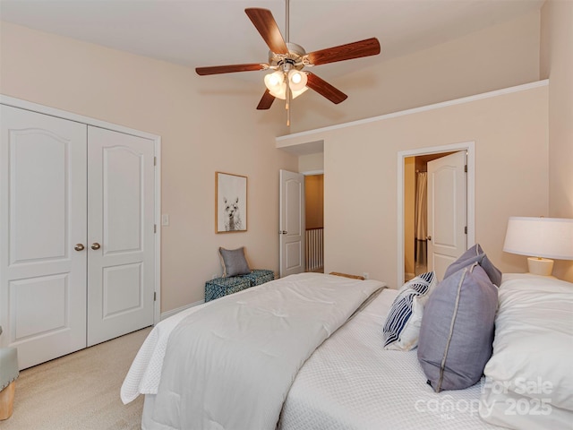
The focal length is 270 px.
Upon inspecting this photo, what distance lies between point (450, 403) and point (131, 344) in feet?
8.90

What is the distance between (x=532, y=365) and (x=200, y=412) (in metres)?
1.21

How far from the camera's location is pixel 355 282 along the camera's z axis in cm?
217

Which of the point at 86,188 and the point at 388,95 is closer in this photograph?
the point at 86,188

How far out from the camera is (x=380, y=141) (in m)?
3.44

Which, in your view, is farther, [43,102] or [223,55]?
[223,55]

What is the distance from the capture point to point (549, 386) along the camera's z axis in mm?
712

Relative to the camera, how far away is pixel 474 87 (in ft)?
10.9

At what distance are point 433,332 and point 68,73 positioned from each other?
3.32 m

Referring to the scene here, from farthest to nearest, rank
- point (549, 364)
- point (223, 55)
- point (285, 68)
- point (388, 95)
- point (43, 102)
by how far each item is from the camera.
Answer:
point (388, 95) → point (223, 55) → point (43, 102) → point (285, 68) → point (549, 364)

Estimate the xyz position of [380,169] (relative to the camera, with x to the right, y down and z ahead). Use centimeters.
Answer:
(121, -58, 345)

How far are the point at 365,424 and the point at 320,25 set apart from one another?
324 cm

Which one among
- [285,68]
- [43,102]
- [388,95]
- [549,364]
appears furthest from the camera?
[388,95]

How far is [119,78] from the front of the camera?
2709 millimetres

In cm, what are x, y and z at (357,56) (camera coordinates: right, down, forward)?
(50, -110, 187)

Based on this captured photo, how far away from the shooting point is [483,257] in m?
1.32

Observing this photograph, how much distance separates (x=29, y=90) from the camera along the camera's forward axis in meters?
2.18

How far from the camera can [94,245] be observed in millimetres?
2527

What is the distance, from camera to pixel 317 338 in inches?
47.5

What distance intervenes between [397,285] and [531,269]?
140cm

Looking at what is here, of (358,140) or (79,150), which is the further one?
(358,140)

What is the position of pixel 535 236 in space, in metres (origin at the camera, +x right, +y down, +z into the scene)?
(1.70, 0.14, 1.83)

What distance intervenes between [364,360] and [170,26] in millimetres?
3138
